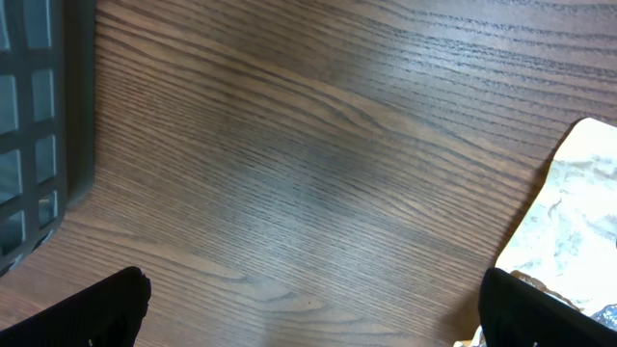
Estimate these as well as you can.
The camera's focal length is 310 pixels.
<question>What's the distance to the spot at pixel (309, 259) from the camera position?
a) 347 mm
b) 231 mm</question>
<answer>b</answer>
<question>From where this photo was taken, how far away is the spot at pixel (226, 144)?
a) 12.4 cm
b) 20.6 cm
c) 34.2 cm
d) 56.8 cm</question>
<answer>b</answer>
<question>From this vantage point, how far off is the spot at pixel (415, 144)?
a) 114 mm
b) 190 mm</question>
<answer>b</answer>
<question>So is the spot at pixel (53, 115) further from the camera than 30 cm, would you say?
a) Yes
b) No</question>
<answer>b</answer>
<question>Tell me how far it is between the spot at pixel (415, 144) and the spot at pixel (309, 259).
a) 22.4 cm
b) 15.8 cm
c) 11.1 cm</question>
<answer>c</answer>
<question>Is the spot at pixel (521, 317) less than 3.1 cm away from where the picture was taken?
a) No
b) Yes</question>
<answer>a</answer>
